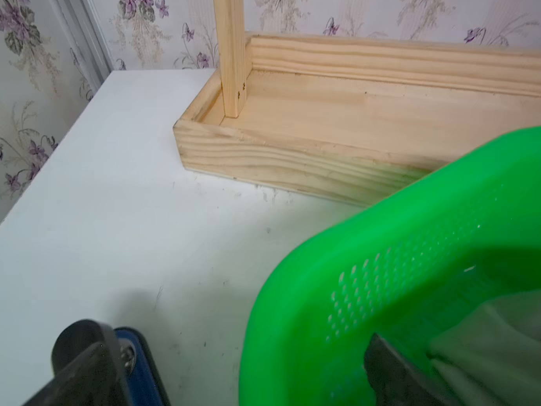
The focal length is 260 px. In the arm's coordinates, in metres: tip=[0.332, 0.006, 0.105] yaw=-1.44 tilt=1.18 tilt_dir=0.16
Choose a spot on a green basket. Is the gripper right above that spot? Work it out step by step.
Green basket: pixel (509, 222)
Where the gripper would land: (241, 359)
Gap right in the image ≈ 0.184 m
Gap up in the image ≈ 0.087 m
Image right, in the arm's axes = (cos(yaw), sin(yaw)) = (cos(-1.44), sin(-1.44)) = (0.130, -0.991)
Image up, in the arm's axes = (-sin(yaw), cos(yaw)) = (0.991, 0.130)
Move = gap right × image right + gap up × image up = 0.184 × (0.130, -0.991) + 0.087 × (0.991, 0.130) = (0.110, -0.171) m
Goal = tip + move = (0.332, 0.006) + (0.110, -0.171) = (0.442, -0.165) m
Length of the move = √(0.110² + (-0.171)²) = 0.203 m
Lined up (within 0.02 m)? 0.203 ≥ 0.02, so no
